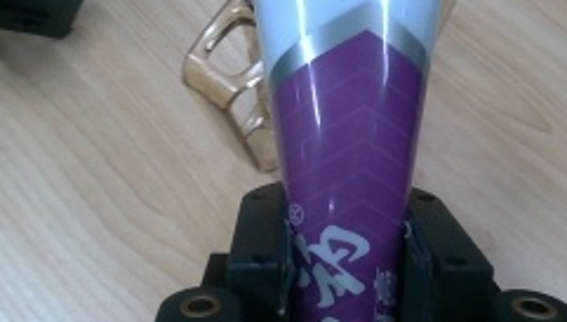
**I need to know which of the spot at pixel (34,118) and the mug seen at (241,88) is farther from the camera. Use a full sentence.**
In terms of distance to the camera, between the spot at pixel (34,118) and the mug seen at (241,88) the larger belongs to the spot at pixel (34,118).

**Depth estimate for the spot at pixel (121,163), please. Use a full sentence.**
The depth of the spot at pixel (121,163) is 23.6 cm.

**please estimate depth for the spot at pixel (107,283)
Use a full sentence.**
From the lens, the spot at pixel (107,283) is about 21.3 cm away.

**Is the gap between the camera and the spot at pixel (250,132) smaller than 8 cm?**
No.

